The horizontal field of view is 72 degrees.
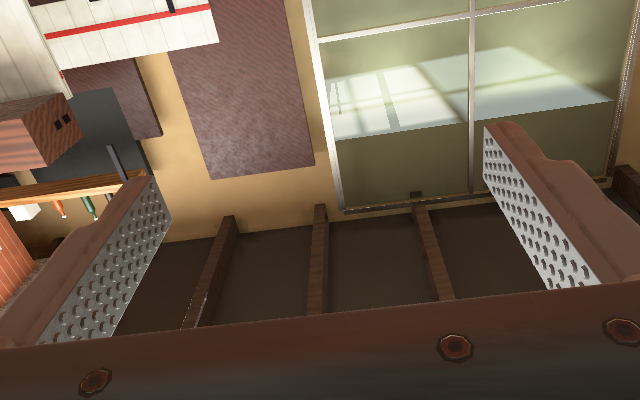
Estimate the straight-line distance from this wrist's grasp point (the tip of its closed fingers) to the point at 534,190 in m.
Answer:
0.070

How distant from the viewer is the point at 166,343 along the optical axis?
0.067 meters

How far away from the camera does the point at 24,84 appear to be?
2.760 m

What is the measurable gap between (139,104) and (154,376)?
370.2 centimetres

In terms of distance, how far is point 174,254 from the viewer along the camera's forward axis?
4.155 metres

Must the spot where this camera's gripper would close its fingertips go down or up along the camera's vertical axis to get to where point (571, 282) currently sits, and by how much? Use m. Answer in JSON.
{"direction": "down", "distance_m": 0.025}

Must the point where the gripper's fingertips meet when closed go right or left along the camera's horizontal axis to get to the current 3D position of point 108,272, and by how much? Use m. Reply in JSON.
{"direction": "left", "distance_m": 0.056}

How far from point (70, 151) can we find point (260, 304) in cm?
201.6

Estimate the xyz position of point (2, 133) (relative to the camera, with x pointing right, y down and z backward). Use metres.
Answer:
(-1.760, -0.369, -2.457)

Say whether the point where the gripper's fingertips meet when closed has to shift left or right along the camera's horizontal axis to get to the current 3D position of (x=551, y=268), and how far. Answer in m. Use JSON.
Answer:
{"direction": "right", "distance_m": 0.053}

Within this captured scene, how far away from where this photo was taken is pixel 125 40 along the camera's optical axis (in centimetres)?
316.1

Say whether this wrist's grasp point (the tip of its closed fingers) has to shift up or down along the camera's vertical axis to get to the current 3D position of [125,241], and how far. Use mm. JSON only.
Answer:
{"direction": "down", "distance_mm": 21}

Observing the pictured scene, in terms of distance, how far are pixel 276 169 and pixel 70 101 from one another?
1.665 m

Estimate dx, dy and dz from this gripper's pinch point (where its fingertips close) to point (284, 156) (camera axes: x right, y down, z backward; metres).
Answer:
(-0.289, -0.346, -3.463)

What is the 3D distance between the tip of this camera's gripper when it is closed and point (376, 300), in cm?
318.1

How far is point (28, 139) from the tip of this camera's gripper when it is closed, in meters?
2.851

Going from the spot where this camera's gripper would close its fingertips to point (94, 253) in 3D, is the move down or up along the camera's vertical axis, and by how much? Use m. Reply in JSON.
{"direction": "down", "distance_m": 0.022}

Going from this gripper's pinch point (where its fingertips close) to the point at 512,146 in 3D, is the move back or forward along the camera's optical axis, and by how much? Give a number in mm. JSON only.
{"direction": "back", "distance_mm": 27}

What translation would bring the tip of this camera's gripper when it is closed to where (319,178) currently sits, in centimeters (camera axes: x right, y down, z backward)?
(-0.3, -18.2, -376.8)

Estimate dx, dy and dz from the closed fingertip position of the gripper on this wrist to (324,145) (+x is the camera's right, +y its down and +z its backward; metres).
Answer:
(0.039, -0.453, -3.598)
